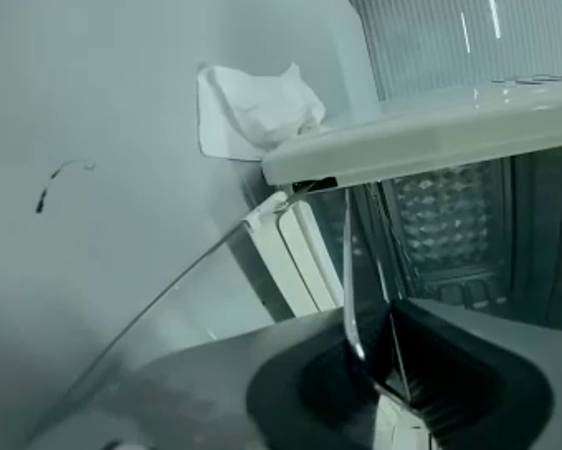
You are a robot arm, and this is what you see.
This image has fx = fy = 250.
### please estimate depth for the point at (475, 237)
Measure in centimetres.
Close to 33.1 centimetres.

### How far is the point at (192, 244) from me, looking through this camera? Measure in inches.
It's roughly 5.0 inches from the lens.

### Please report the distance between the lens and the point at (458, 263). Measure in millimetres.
Approximately 374 millimetres.

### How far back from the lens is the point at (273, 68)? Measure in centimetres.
Depth: 19.5 centimetres.

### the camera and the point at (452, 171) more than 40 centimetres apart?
no

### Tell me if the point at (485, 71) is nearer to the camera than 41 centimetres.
no

